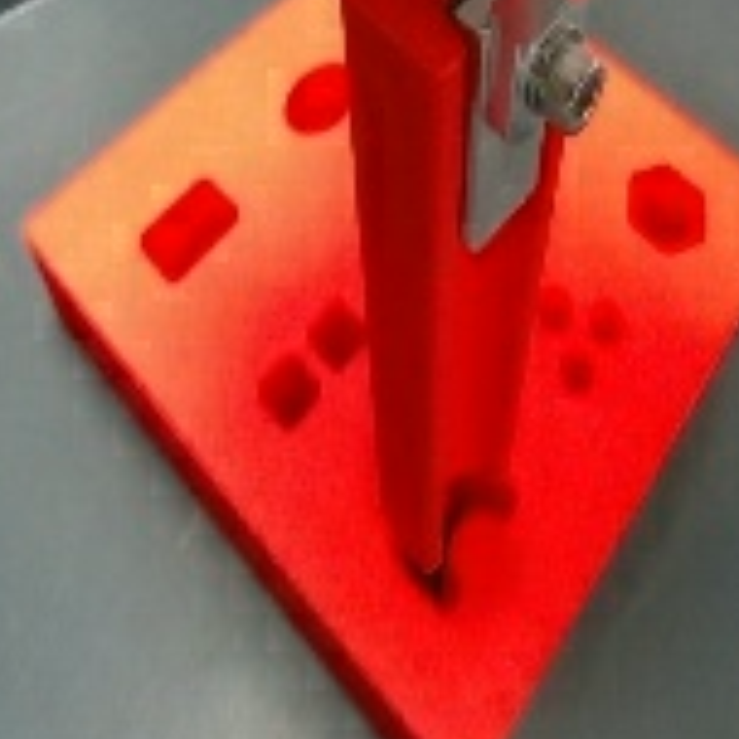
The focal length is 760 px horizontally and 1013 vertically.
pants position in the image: not visible
nearer of the spot at pixel column 333, row 2 and the orange-red board at column 702, row 337: the orange-red board at column 702, row 337
